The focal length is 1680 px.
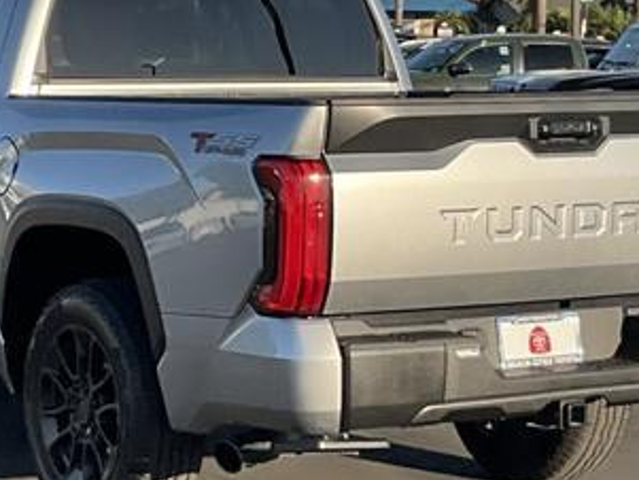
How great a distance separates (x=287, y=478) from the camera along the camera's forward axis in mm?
6636

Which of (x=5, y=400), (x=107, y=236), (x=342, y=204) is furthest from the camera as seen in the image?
(x=5, y=400)

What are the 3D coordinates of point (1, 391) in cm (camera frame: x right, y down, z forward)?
(-153, 73, 798)

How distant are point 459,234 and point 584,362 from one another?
2.27 ft

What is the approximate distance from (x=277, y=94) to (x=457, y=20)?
59733mm

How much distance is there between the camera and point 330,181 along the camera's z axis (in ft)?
15.1

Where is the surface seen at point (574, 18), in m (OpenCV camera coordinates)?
(4.83, -4.22, 32.21)

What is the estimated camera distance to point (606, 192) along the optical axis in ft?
17.0

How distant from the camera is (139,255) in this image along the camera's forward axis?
16.9 ft

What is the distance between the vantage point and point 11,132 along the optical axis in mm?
5732

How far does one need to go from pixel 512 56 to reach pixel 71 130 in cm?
1825

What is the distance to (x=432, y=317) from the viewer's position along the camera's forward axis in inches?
194

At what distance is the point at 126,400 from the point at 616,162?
169 centimetres

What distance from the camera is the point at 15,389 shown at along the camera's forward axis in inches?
236

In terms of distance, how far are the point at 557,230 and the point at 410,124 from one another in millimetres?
627

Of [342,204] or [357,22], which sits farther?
[357,22]

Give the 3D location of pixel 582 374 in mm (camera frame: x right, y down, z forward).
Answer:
(803, 412, 5219)

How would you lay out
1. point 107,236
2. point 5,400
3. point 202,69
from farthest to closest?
point 5,400
point 202,69
point 107,236

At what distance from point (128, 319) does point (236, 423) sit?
0.63 meters

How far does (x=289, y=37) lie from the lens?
22.4 ft

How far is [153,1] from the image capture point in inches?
253

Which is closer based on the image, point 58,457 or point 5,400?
point 58,457

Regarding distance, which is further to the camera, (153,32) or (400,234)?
(153,32)
